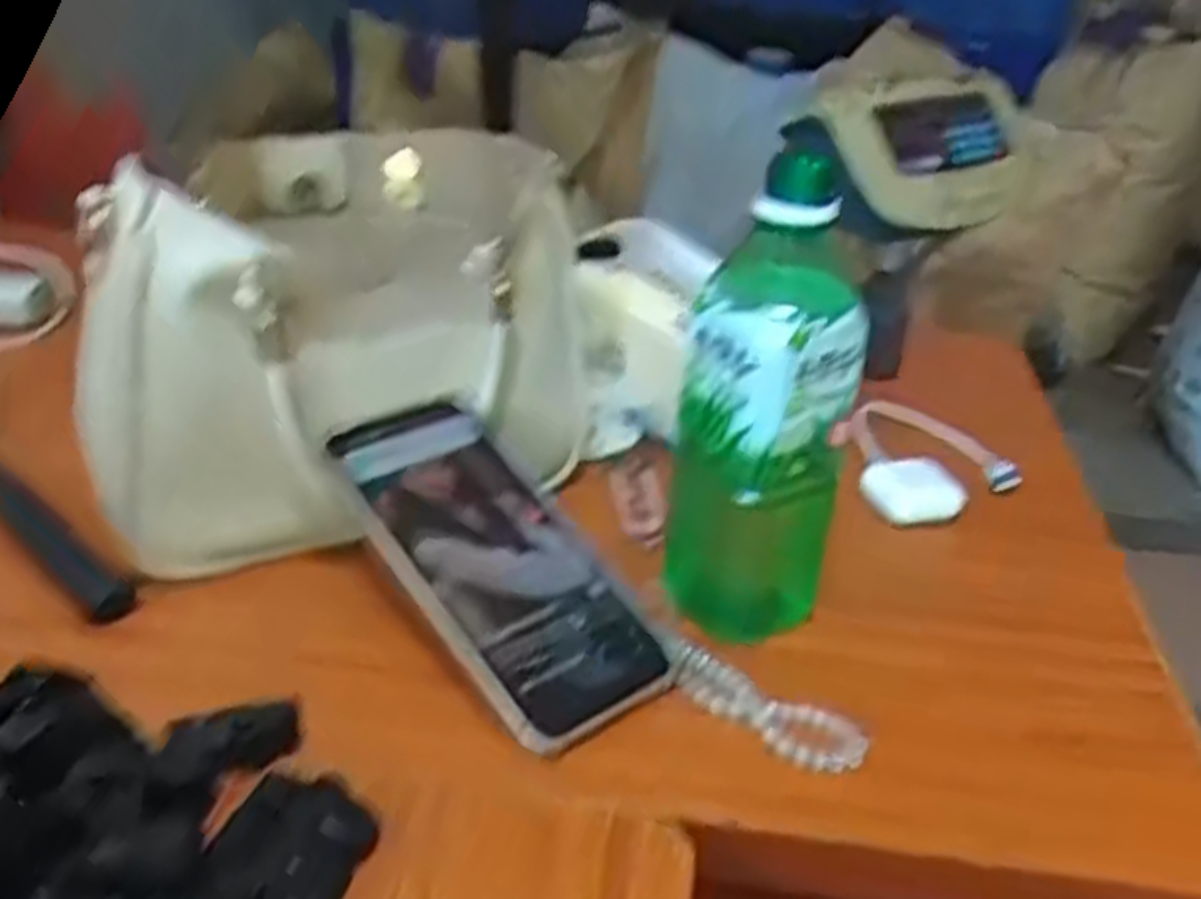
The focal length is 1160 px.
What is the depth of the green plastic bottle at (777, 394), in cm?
47.3
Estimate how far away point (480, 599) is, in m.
0.48
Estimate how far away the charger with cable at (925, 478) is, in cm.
64.7
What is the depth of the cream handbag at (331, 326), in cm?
54.2
